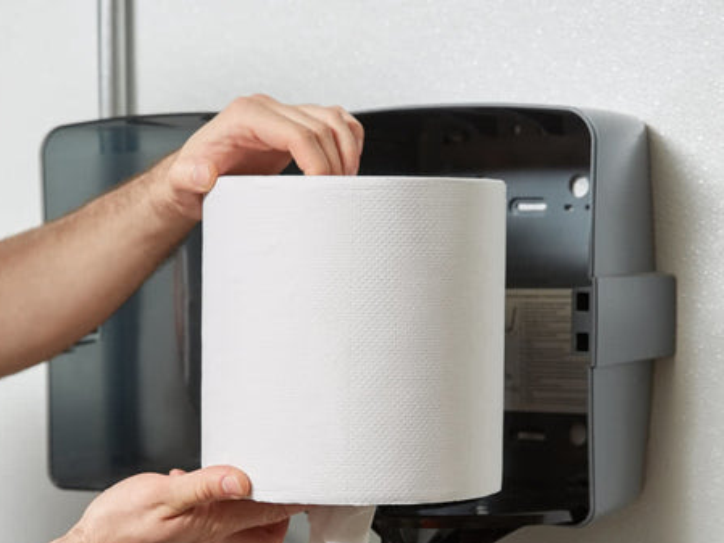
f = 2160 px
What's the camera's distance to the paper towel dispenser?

1.56 m

